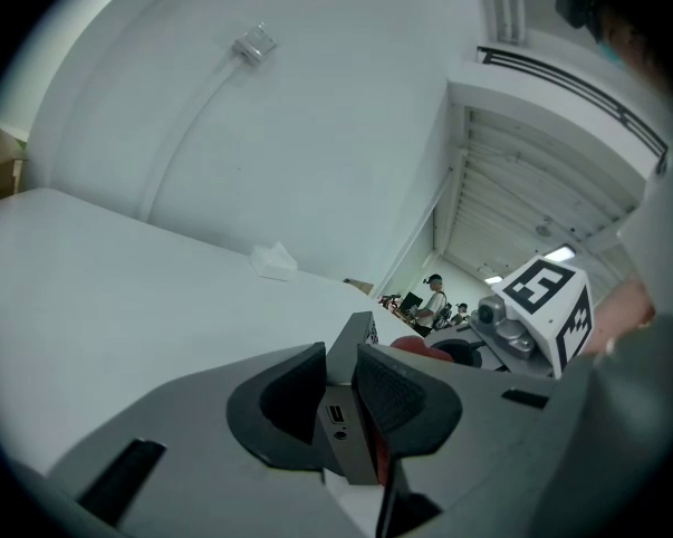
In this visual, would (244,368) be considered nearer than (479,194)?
Yes

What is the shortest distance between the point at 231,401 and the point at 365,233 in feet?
3.601

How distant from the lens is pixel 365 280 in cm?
154.6

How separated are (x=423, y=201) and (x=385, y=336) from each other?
1.631 meters

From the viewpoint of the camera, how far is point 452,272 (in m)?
4.301

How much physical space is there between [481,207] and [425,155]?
6.792 ft

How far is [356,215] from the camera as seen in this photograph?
907mm

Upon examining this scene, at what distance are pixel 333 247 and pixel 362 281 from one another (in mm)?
648

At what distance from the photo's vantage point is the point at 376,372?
0.284 ft

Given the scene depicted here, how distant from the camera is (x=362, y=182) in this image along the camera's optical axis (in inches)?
30.73

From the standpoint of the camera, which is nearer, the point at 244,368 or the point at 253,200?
the point at 244,368

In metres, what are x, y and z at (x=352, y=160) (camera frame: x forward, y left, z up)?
(0.655, -0.067, 0.476)

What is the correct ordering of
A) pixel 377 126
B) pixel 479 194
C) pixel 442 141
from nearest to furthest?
1. pixel 377 126
2. pixel 442 141
3. pixel 479 194

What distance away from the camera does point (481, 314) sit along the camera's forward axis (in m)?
0.131

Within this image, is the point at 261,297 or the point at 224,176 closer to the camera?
the point at 261,297

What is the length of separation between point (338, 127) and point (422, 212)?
1.586 m

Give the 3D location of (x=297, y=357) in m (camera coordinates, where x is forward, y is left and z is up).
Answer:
(0.091, 0.023, -0.052)

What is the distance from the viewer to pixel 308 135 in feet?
1.526

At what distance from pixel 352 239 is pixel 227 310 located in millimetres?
849

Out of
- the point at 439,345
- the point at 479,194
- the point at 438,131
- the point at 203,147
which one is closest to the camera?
the point at 439,345

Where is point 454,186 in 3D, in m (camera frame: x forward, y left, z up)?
(2.013, -1.738, 1.203)

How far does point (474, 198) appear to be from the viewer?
2.157 metres

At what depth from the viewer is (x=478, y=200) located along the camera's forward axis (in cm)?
213.5
